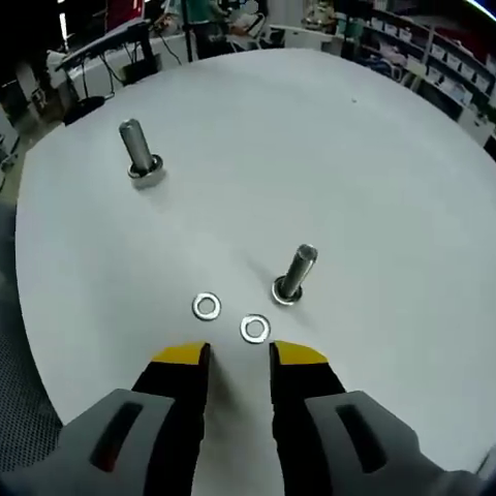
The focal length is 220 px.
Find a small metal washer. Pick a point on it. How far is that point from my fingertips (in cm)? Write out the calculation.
Where the fingertips would meet: pixel (247, 336), depth ≈ 12.8 cm
Small metal washer: pixel (200, 297), depth ≈ 14.3 cm
Ahead = object depth - fingertip depth = 14.3 - 12.8 = 1.5 cm
Right of the fingertips ≈ -3.0 cm
Down from the fingertips ≈ -2.2 cm
Distance = sqrt(ahead^2 + right^2 + down^2) = sqrt(1.5^2 + (-3.0)^2 + (-2.2)^2) = 4.0 cm
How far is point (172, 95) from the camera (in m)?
0.320
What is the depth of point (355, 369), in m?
0.111
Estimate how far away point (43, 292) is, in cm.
14.8
